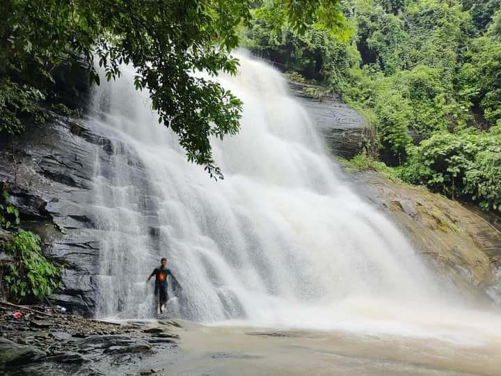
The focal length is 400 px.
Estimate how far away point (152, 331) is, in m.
5.668
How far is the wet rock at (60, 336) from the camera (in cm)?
473.4
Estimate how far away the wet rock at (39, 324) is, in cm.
519.9
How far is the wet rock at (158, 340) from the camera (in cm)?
504.7
